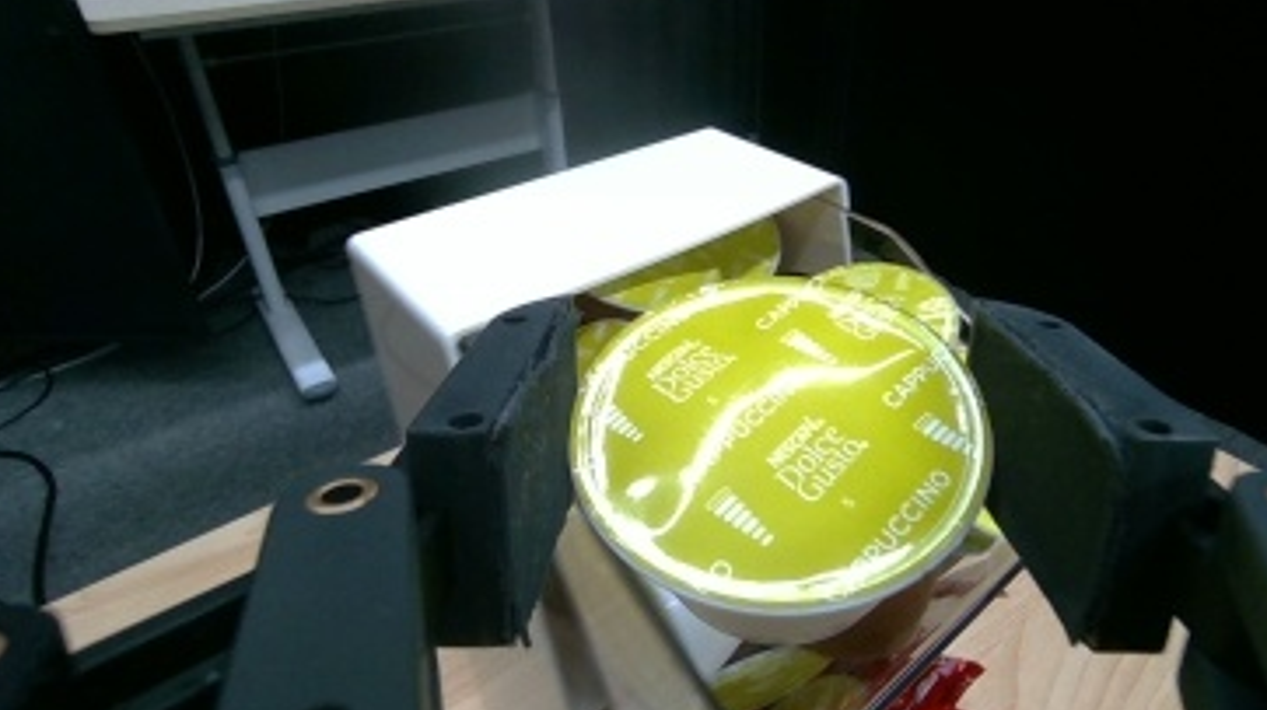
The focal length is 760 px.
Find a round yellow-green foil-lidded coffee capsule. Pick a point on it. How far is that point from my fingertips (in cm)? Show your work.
Where the fingertips would meet: at (761, 362), depth ~ 11.4 cm
Round yellow-green foil-lidded coffee capsule: at (782, 428), depth ~ 9.0 cm
Forward = object depth - fingertip depth = 9.0 - 11.4 = -2.4 cm
Right of the fingertips ~ 0.0 cm
Down from the fingertips ~ 0.6 cm
Total distance = sqrt(forward**2 + right**2 + down**2) = sqrt((-2.4)**2 + 0.0**2 + 0.6**2) = 2.5 cm
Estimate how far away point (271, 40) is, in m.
1.554
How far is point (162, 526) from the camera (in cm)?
120.5
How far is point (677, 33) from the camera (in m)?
1.837
